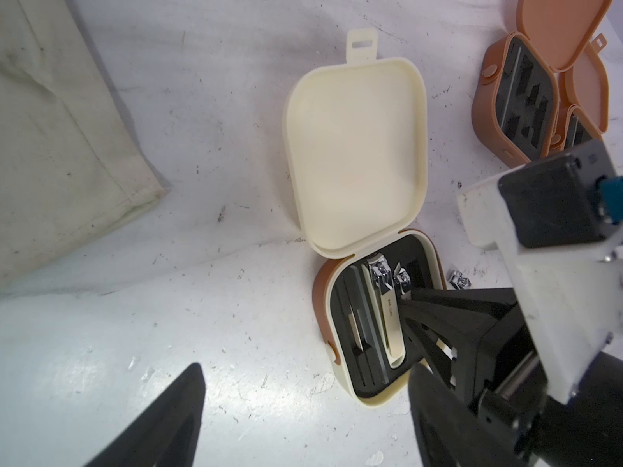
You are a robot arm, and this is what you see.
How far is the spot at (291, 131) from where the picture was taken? 0.147 m
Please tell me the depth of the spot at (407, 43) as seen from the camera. 0.222 m
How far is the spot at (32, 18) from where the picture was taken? 0.115 m
